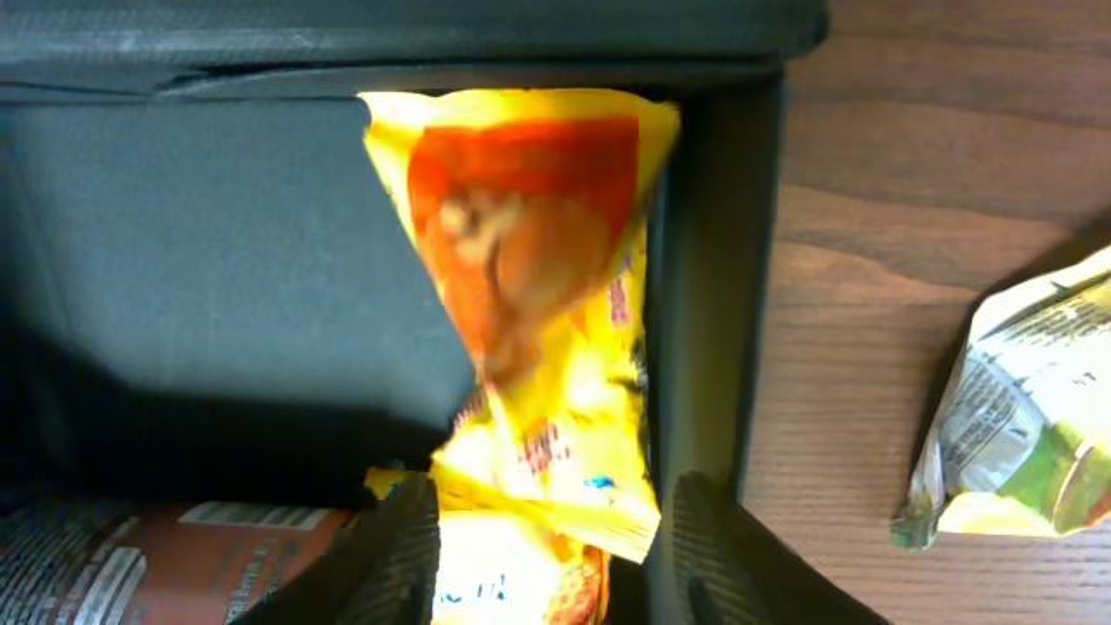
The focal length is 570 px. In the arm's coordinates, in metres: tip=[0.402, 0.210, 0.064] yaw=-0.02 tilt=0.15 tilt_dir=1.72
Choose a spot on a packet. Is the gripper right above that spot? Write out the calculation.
Packet: at (1012, 471)
Spot straight below the gripper: (555, 407)
Offset right in the image ~ 0.116 m
Offset up in the image ~ -0.018 m
Image right, in the arm's axes = (cos(yaw), sin(yaw)) = (cos(-0.02), sin(-0.02)) = (1.000, -0.020)
Image up, in the arm's axes = (-sin(yaw), cos(yaw)) = (0.020, 1.000)
Move = offset right * image right + offset up * image up = 0.116 * (1.000, -0.020) + (-0.018) * (0.020, 1.000) = (0.116, -0.020) m
New position = tip + move = (0.402, 0.210) + (0.116, -0.020) = (0.518, 0.190) m
Length of the move = sqrt(0.116**2 + (-0.020)**2) = 0.118 m
Lined up (within 0.02 m)? 0.118 >= 0.02, so no
